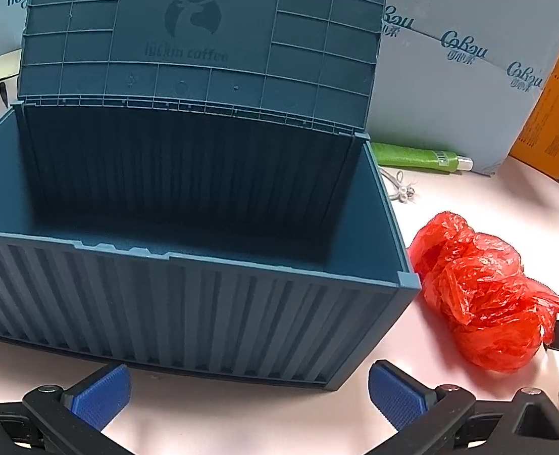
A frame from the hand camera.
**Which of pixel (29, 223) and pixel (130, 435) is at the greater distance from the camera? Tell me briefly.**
Between pixel (29, 223) and pixel (130, 435), the one lying at greater depth is pixel (29, 223).

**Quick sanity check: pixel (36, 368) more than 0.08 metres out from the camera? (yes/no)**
Yes.

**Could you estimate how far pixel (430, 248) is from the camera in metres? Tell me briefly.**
In this image, the depth of pixel (430, 248) is roughly 0.221 metres.

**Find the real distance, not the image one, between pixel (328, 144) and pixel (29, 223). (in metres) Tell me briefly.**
The actual distance between pixel (328, 144) and pixel (29, 223) is close to 0.193 metres.

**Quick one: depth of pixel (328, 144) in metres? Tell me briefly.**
Seen from the camera, pixel (328, 144) lies at a depth of 0.203 metres.

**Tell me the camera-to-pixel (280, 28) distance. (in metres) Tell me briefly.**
From the viewpoint of this photo, pixel (280, 28) is 0.180 metres away.

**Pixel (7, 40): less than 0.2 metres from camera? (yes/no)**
No.

